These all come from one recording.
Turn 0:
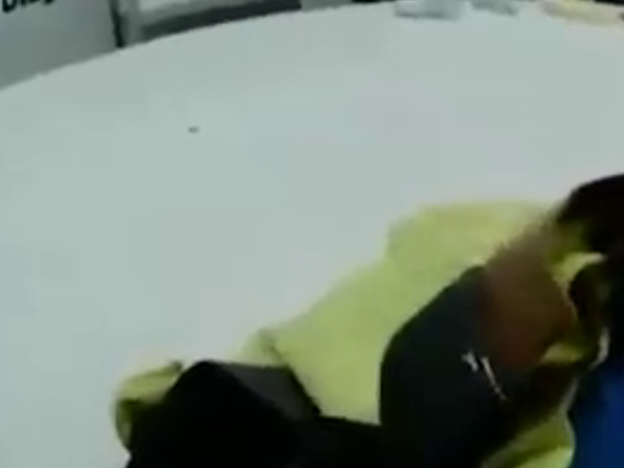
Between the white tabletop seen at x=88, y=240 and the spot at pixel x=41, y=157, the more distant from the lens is the spot at pixel x=41, y=157.
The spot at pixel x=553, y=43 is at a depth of 75.0 centimeters.
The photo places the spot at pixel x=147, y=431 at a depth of 13.9 centimeters.
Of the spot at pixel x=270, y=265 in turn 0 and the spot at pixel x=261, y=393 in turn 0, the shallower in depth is the spot at pixel x=261, y=393 in turn 0.
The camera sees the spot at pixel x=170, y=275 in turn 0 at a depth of 26.5 centimeters.
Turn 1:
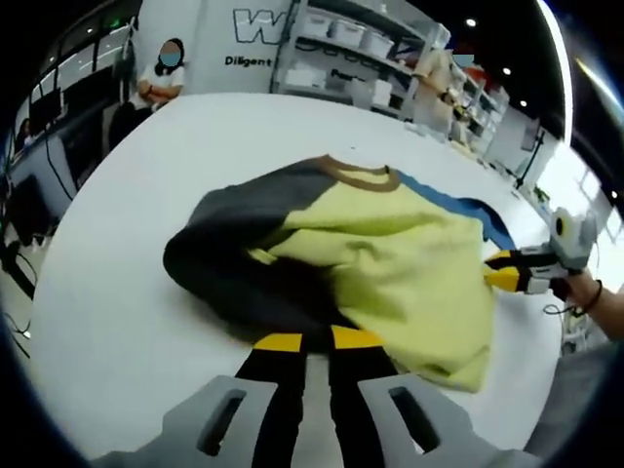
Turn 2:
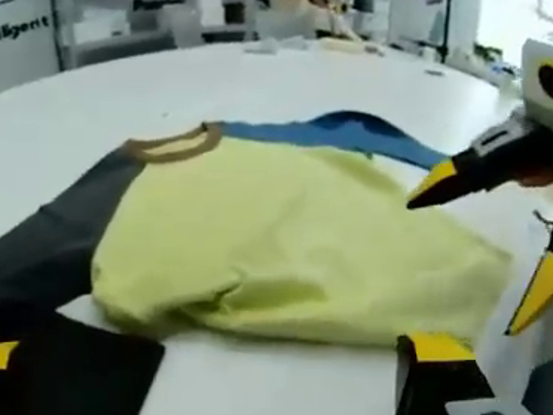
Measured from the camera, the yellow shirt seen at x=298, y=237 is 28.5 centimeters away.
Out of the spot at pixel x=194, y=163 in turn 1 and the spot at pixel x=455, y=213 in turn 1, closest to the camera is the spot at pixel x=194, y=163 in turn 1.
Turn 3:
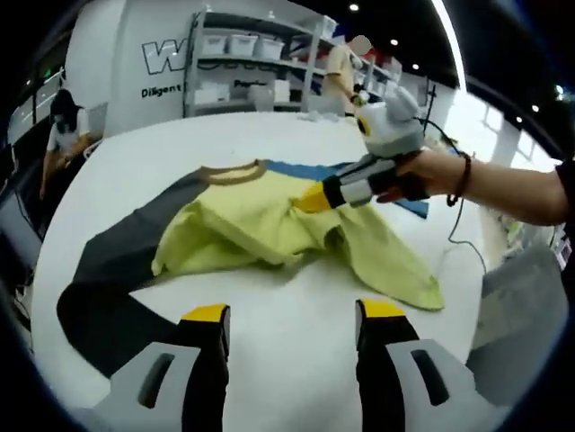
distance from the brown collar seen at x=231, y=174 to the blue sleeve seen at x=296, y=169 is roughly 13.5 centimeters
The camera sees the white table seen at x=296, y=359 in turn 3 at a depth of 12.5 centimeters.
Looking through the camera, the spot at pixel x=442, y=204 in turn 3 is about 41.5 centimeters away.
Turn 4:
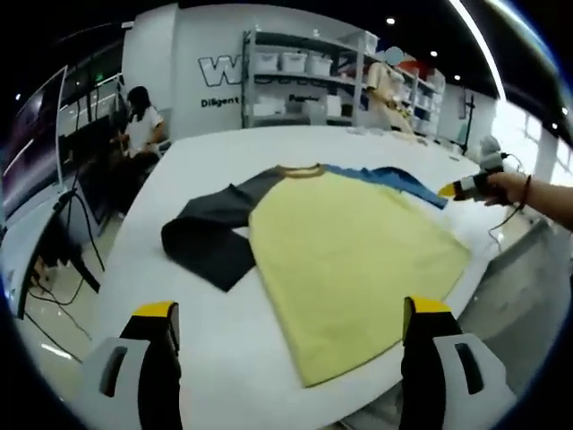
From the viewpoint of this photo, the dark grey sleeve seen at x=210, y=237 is 26.6 centimeters away.
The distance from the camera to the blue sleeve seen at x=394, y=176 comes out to 47.9 centimeters.
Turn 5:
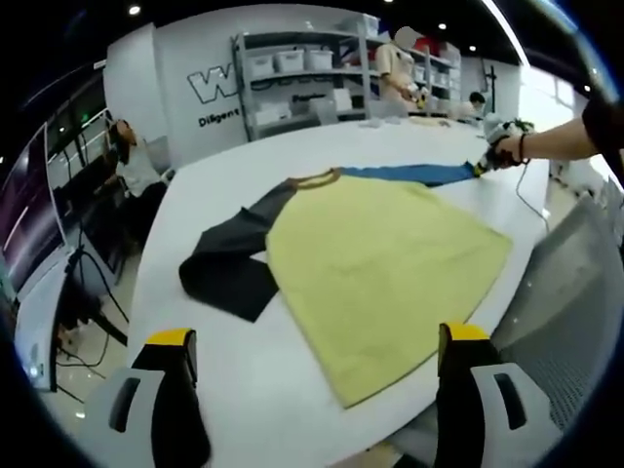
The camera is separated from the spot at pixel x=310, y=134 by 97.7 centimeters.
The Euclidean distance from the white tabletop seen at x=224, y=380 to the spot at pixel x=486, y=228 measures 45.6 centimeters.
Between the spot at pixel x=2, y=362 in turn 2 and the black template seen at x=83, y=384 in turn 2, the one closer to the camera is the spot at pixel x=2, y=362 in turn 2.
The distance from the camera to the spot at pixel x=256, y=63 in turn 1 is 164.5 centimeters.
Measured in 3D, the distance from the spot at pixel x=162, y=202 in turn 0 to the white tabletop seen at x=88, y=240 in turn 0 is 5.8 centimeters.
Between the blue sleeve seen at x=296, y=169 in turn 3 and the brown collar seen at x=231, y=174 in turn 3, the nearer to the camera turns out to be the brown collar.
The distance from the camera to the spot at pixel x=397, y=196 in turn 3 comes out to 22.9 centimeters.
